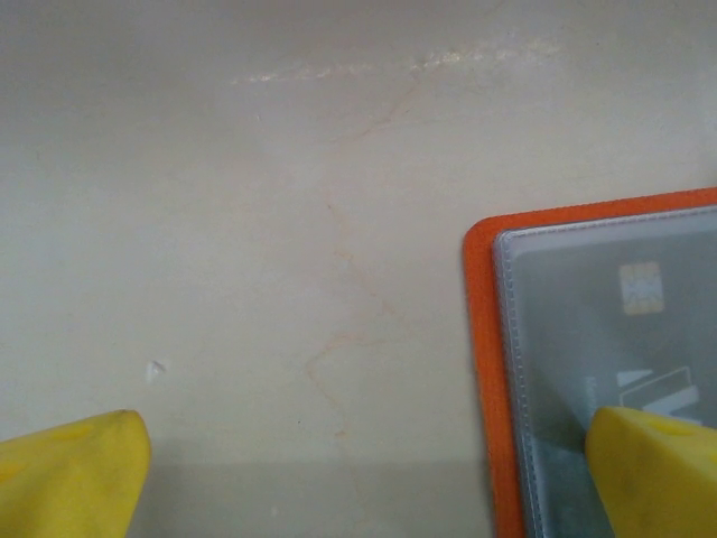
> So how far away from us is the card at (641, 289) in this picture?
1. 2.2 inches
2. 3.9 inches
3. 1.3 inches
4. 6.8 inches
2. 3.9 inches
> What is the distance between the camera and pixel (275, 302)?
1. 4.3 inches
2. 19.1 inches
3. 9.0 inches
1. 4.3 inches
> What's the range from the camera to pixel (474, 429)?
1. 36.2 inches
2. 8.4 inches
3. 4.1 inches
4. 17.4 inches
3. 4.1 inches
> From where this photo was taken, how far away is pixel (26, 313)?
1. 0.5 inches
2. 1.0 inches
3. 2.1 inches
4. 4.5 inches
4. 4.5 inches
